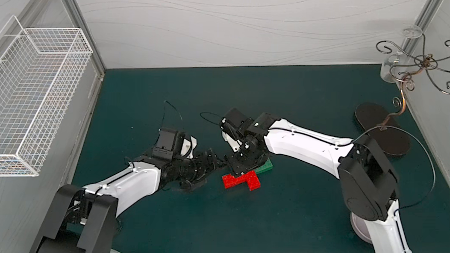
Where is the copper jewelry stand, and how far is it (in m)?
(387, 130), 1.040 m
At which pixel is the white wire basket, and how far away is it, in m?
(7, 113), 0.703 m
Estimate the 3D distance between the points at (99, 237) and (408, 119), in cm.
104.0
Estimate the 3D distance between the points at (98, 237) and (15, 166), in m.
0.258
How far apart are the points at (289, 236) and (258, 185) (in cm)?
15.6
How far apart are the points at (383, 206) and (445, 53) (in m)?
0.514
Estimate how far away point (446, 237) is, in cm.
84.3
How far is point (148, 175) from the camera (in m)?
0.617
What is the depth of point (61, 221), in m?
0.454
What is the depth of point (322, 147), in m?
0.576
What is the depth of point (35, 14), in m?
0.818
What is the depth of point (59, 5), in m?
0.995
